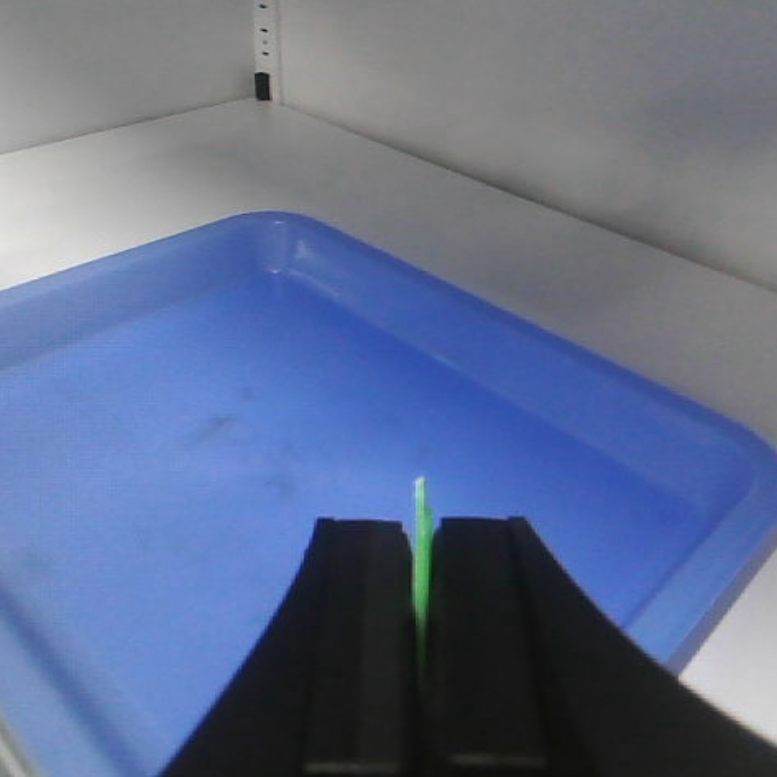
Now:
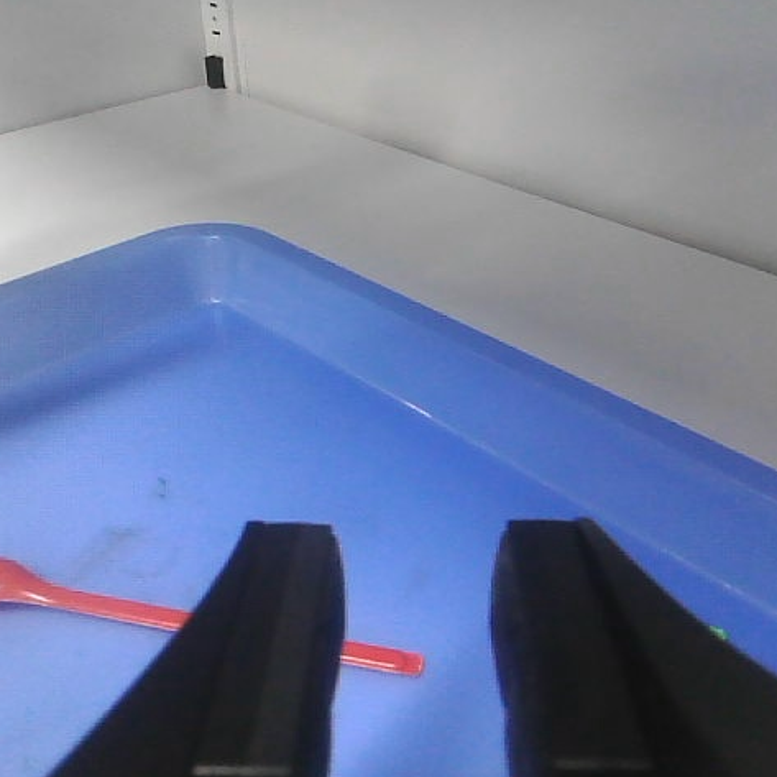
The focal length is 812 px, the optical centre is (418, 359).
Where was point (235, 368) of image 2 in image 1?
[294, 319]
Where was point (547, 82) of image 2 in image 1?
[543, 111]
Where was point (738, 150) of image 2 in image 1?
[689, 172]
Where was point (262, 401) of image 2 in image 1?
[315, 342]
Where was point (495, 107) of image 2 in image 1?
[500, 129]
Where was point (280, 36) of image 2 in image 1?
[322, 61]
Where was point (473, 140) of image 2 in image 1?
[481, 155]
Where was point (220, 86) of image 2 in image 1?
[266, 98]
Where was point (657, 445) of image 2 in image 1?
[600, 375]
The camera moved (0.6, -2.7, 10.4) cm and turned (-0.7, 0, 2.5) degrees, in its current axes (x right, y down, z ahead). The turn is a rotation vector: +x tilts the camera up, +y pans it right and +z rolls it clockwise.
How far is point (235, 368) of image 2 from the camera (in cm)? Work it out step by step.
Same point in image 1: (294, 319)
Lens distortion: small
Corrected for the turn = (294, 319) rotated by (0.7, 0, -2.5) degrees = (292, 315)
Disparity in x = 292 − 235 = 57 px
Pixels from centre = 292 − 418 = -126 px
Depth = (focal length × move right − pixels from centre × move ahead) ÷ disparity = (812 × 0.6 − (-126) × 10.4) ÷ 57 = (487.2 − (-1310.4)) ÷ 57 = 1797.6 ÷ 57 = 31.5 cm
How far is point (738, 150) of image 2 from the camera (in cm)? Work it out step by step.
Same point in image 1: (689, 172)
Lens distortion: small
Corrected for the turn = (689, 172) rotated by (0.7, 0, -2.5) degrees = (681, 150)
Disparity in x = 681 − 738 = -57 px
Pixels from centre = 681 − 418 = 263 px
Depth = (focal length × move right − pixels from centre × move ahead) ÷ disparity = (812 × 0.6 − 263 × 10.4) ÷ (-57) = (487.2 − 2735.2) ÷ (-57) = -2248 ÷ (-57) = 39.4 cm
